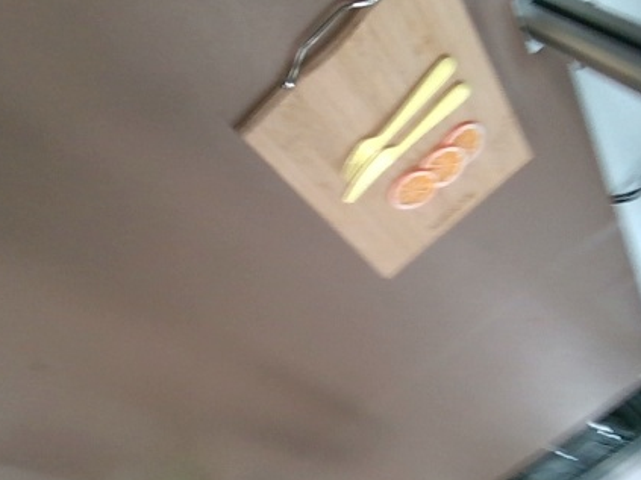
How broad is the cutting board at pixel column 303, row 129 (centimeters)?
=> 23.7 cm
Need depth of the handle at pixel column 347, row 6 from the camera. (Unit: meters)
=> 0.533 m
